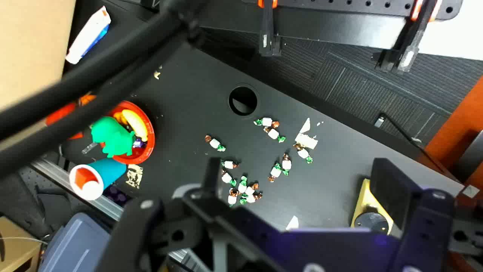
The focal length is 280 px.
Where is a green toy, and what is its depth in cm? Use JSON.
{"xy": [109, 133], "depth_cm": 67.5}
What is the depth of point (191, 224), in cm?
11.4
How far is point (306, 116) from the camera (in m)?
0.655
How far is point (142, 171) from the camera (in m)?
0.809
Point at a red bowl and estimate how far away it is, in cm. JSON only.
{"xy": [141, 153], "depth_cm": 74.0}
